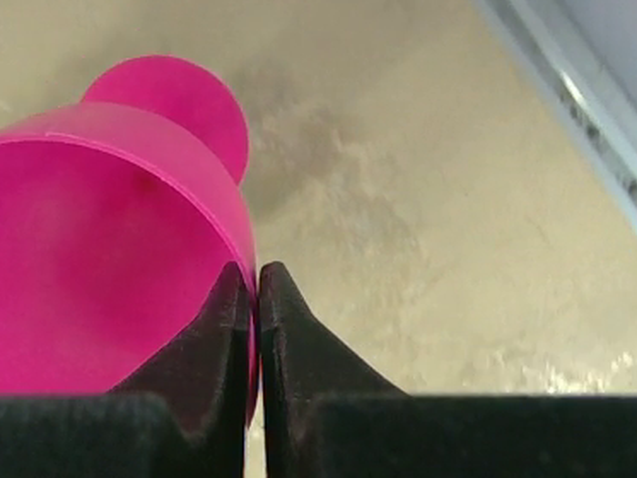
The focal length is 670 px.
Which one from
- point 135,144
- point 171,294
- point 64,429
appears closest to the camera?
point 64,429

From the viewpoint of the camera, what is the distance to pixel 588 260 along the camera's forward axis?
1.349 ft

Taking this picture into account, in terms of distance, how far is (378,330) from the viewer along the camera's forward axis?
0.434 m

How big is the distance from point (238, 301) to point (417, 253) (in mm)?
315

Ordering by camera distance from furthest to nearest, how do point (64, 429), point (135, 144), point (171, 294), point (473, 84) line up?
point (473, 84) → point (171, 294) → point (135, 144) → point (64, 429)

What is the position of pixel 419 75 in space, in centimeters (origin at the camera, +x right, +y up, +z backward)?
(6.1, 9.9, -40.9)

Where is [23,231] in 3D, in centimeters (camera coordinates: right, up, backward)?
(-7.7, 0.2, -17.0)

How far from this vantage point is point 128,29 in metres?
0.429

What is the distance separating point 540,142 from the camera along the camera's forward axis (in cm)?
40.5

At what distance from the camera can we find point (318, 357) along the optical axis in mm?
93

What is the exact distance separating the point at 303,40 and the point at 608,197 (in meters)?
0.205

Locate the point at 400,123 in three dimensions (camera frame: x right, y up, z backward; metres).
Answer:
(0.050, 0.071, -0.414)

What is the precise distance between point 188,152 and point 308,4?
0.995 feet

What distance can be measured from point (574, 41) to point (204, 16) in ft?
0.764

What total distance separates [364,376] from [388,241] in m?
0.340

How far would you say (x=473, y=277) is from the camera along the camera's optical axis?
421 mm

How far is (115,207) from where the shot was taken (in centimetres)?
19.0

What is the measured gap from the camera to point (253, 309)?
0.397ft

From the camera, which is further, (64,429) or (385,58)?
(385,58)

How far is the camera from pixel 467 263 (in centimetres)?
42.1

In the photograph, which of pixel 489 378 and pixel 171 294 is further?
pixel 489 378

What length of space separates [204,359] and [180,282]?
4.05 inches

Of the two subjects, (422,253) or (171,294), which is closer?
(171,294)
